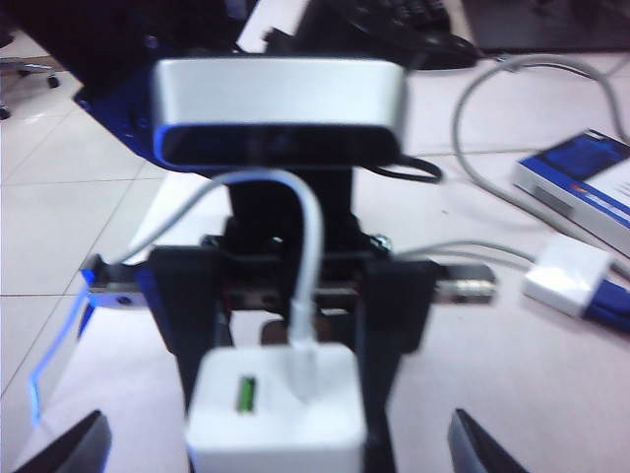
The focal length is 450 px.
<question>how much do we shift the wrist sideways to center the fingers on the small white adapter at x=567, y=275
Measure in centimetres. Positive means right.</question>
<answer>17.7</answer>
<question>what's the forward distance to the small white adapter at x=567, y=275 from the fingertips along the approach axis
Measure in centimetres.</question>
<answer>19.4</answer>
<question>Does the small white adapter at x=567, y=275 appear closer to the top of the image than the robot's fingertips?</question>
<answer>yes</answer>
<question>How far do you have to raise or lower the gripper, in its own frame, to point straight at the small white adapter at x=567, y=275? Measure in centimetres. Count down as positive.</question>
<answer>10.6</answer>
